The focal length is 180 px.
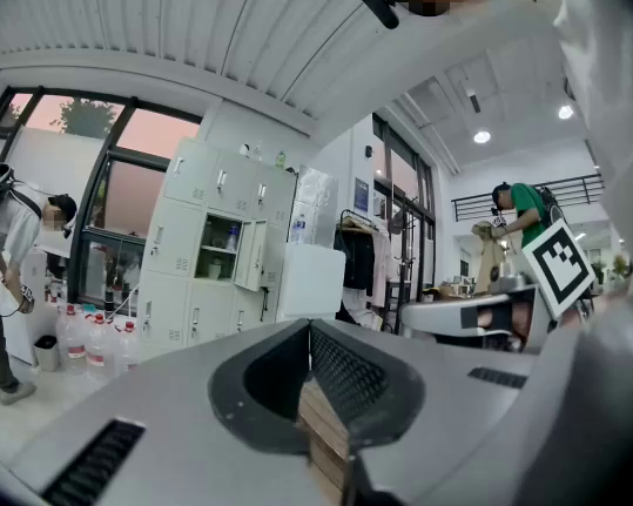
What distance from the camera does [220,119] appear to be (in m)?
1.341

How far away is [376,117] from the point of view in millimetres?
3553

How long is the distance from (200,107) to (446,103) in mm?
5432

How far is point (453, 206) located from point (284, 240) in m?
7.122

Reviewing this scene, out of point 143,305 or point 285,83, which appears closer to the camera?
point 143,305

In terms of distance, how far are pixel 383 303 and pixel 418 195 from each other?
3.808 meters

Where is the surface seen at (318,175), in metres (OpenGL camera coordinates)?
(0.027, 0.682, -1.470)

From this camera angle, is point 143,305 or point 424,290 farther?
point 424,290

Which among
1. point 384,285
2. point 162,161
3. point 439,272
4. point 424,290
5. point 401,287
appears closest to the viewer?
point 162,161

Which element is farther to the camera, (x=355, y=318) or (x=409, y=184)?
(x=409, y=184)

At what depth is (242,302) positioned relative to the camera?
112.1cm

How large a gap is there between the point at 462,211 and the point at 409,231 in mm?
3529

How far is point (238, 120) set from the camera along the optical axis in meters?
1.453

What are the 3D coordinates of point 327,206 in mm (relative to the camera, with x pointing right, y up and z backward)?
(96, 411, -1517)

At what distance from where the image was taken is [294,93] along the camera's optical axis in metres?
1.505

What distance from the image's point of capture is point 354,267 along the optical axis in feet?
6.588

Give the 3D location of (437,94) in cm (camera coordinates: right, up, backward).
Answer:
(306.7, 375.2, -290.1)

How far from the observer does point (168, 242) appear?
84.8 cm

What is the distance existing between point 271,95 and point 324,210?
1536 millimetres

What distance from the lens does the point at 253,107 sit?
147.4 centimetres

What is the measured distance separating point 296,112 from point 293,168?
1.069m

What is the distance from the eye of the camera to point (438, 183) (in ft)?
16.619

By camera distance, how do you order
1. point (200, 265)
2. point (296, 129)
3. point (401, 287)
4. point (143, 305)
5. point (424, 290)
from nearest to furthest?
point (143, 305), point (200, 265), point (296, 129), point (401, 287), point (424, 290)
